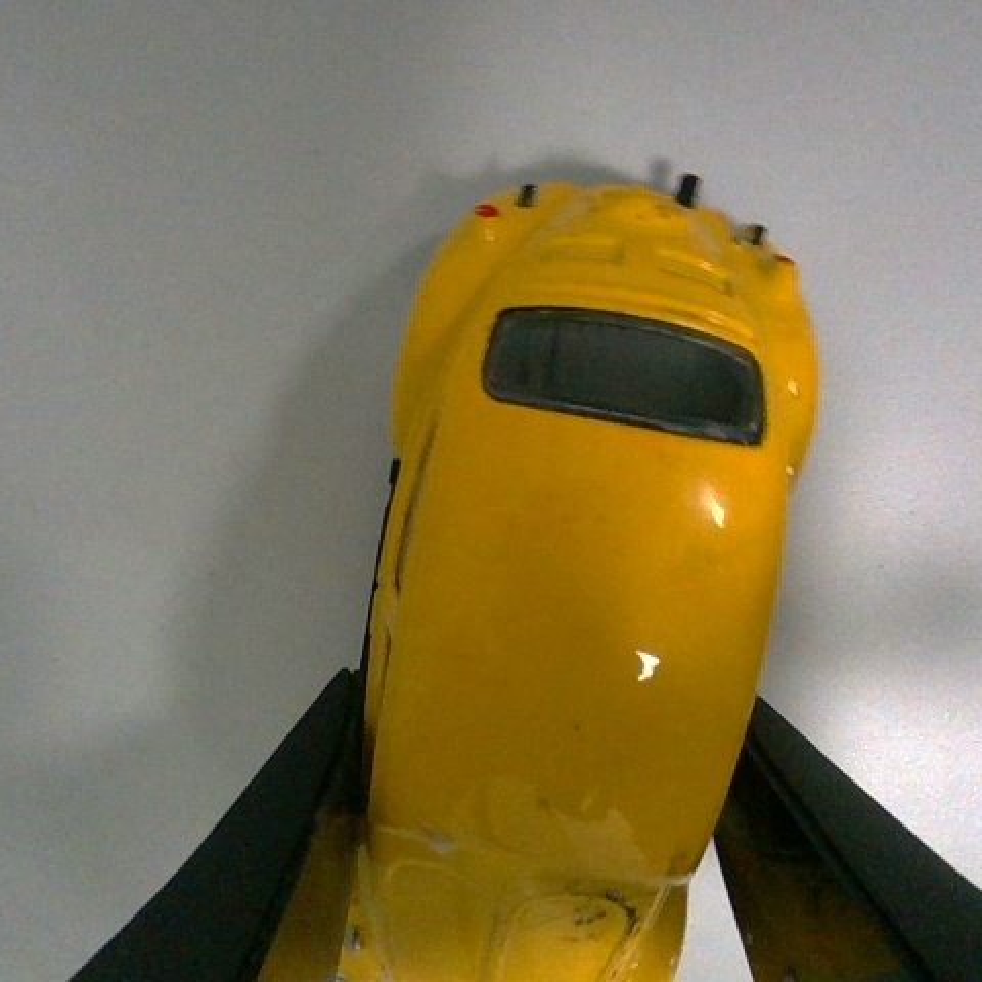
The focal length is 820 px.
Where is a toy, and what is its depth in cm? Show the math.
Position in the image: (588, 612)
Opposite edges: (379, 568), (775, 606)
Apparent size = √((775 − 379)² + (606 − 568)²) = 398 px
Real size ≈ 3.6 cm
Distance = focal length × real size / apparent size = 820 × 3.6 / 398 = 7.4 cm
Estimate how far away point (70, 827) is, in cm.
13.1
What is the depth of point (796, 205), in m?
0.097
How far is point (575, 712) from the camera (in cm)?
7.1
